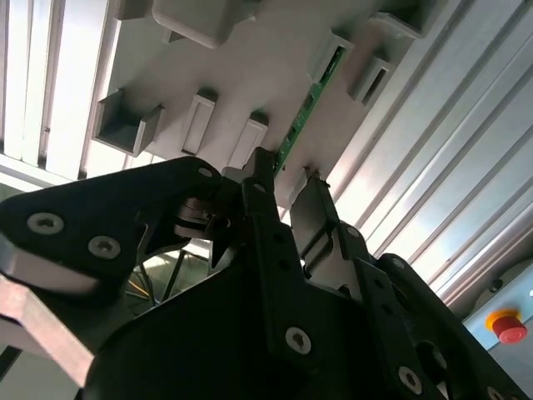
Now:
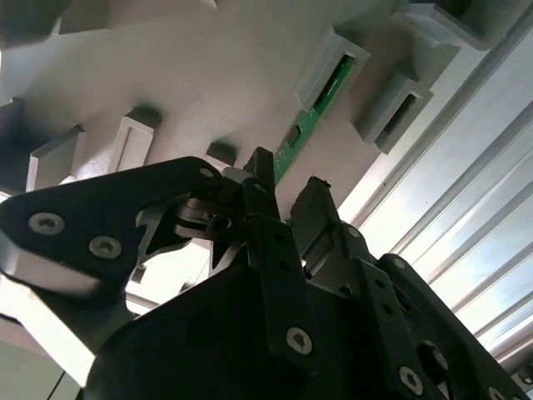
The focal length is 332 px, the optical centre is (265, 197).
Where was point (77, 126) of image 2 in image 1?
[159, 105]
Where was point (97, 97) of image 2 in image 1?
[175, 84]
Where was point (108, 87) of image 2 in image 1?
[183, 76]
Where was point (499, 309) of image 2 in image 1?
[468, 235]
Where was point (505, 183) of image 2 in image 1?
[458, 132]
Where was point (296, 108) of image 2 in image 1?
[308, 85]
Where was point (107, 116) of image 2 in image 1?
[180, 97]
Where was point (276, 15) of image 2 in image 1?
[294, 24]
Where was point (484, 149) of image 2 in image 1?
[440, 107]
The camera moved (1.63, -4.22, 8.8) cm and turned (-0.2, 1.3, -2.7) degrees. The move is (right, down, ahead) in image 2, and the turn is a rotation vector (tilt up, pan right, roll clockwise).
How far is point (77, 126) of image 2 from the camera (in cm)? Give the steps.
Same point in image 1: (159, 105)
Lens distortion: small
Without the rotation = (159, 105) rotated by (0.2, -1.3, 2.7) degrees = (155, 98)
Parallax in x = 155 - 77 = 78 px
Pixels from centre = 155 - 265 = -110 px
Depth = (focal length * move right - pixels from centre * move ahead) / parallax = (332 * 1.63 - (-110) * 8.8) / 78 = (541.16 - (-968)) / 78 = 1509.16 / 78 = 19.3 cm
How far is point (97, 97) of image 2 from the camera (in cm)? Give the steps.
Same point in image 1: (175, 84)
Lens distortion: small
Without the rotation = (175, 84) rotated by (0.2, -1.3, 2.7) degrees = (172, 78)
Parallax in x = 172 - 97 = 75 px
Pixels from centre = 172 - 265 = -93 px
Depth = (focal length * move right - pixels from centre * move ahead) / parallax = (332 * 1.63 - (-93) * 8.8) / 75 = (541.16 - (-818.4)) / 75 = 1359.56 / 75 = 18.1 cm
